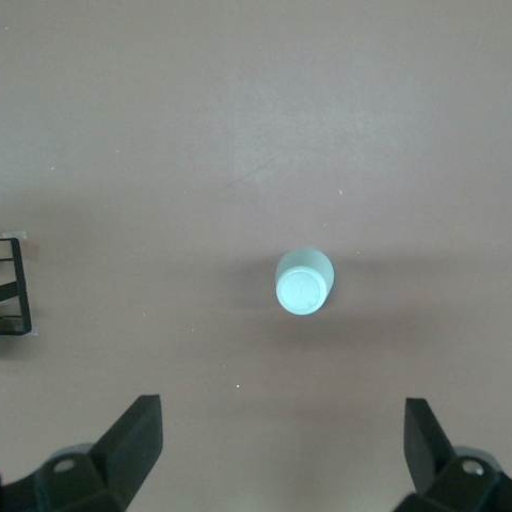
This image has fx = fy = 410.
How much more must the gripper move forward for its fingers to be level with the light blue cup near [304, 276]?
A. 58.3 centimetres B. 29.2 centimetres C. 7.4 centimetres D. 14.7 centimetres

B.

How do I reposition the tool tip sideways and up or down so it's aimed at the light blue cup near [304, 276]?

Right: 0.2 centimetres; up: 0.5 centimetres

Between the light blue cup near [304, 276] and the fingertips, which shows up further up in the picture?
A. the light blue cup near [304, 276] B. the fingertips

A.

